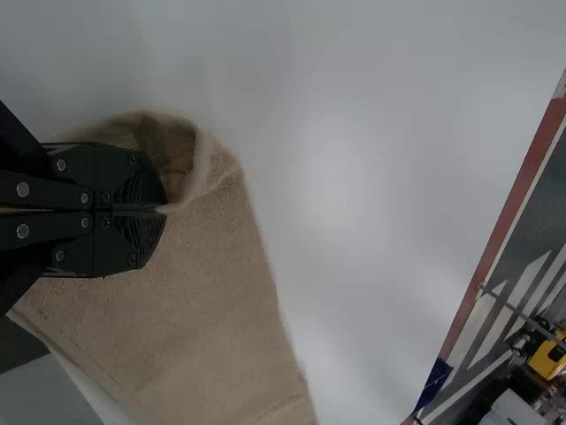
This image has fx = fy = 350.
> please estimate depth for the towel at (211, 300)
29.8cm
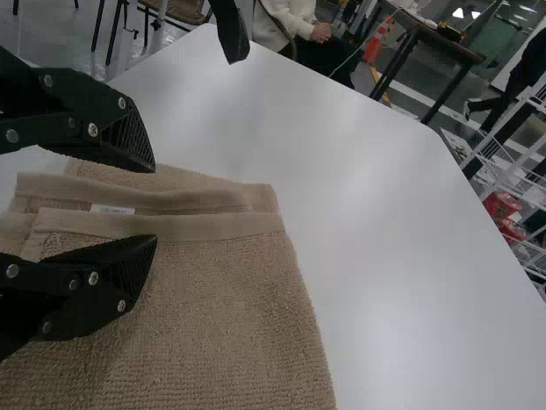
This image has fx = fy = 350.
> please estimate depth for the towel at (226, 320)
22.7cm
